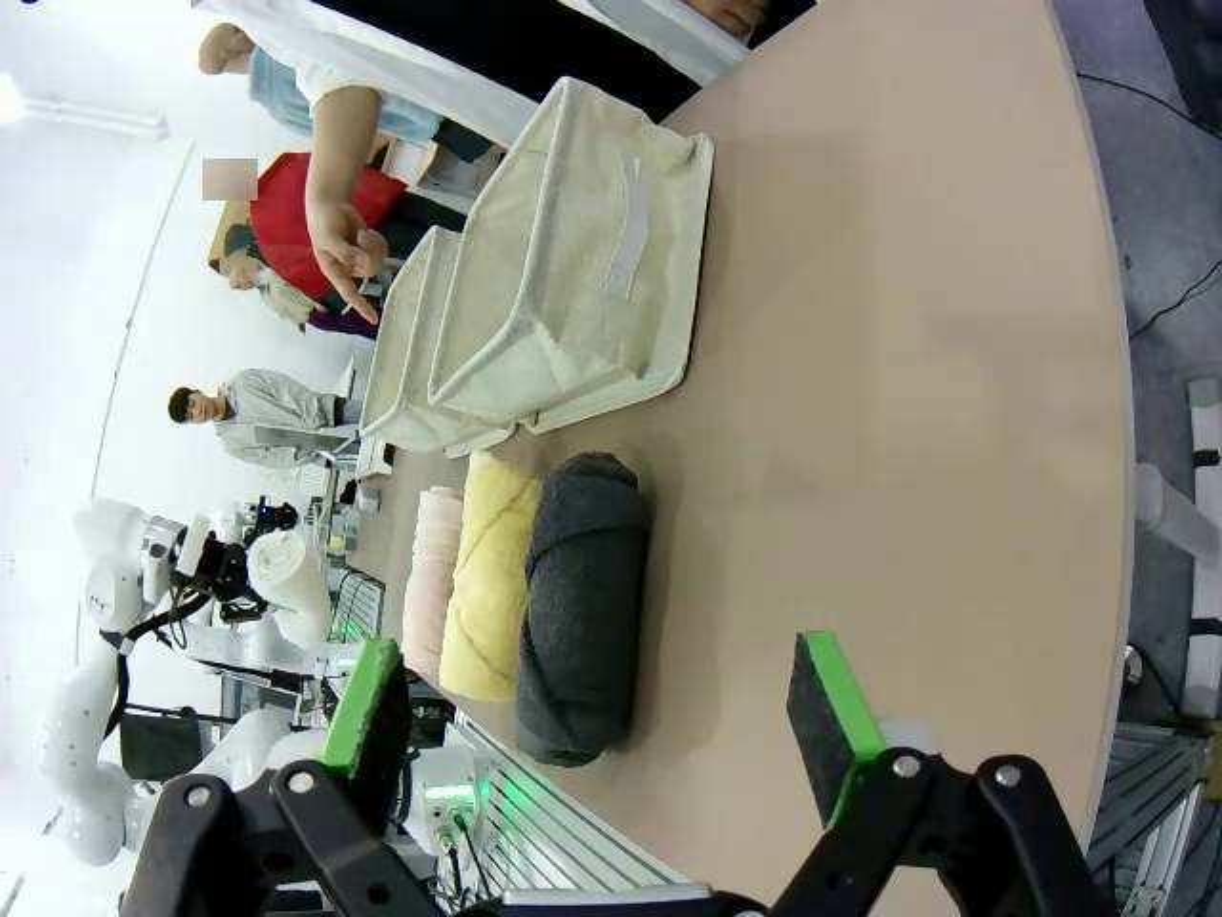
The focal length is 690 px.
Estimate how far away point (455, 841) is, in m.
1.070
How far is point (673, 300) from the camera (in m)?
0.496
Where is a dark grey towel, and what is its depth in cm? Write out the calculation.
Location: (583, 612)
Endpoints: (569, 767), (596, 453)
Apparent size = √((596 - 569)² + (767 - 453)²) = 315 px
True size ≈ 22.1 cm
Depth = focal length · true size / apparent size = 690 · 22.1 / 315 = 48.4 cm
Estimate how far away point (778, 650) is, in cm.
36.1
